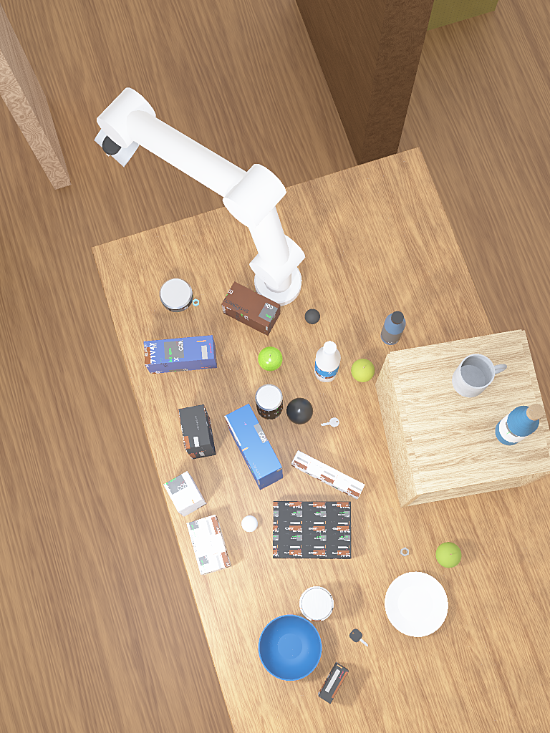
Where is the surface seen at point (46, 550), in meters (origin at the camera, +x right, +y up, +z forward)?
(-0.759, -0.614, 3.101)

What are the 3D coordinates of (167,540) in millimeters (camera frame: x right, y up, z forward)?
(-359, -578, 3104)

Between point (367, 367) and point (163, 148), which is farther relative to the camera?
point (367, 367)

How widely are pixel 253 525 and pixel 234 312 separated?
53.1 cm

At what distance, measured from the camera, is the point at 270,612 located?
7.329ft

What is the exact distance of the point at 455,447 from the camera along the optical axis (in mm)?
2016

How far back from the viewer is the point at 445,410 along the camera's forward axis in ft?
6.68

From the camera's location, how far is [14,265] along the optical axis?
10.977 feet

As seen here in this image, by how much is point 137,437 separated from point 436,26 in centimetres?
191.1

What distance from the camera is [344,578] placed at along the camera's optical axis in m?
2.25

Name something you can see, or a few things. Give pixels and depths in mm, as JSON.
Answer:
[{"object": "mug", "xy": [475, 375], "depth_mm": 2049}]

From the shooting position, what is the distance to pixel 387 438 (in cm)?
230.2

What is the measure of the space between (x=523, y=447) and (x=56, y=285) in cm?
191.5

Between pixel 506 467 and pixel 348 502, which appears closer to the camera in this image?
pixel 506 467

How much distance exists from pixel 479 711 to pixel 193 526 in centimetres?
79.6

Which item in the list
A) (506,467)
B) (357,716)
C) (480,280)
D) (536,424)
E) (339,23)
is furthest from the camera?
(480,280)

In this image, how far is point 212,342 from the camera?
2297 mm

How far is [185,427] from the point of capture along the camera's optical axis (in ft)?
7.11
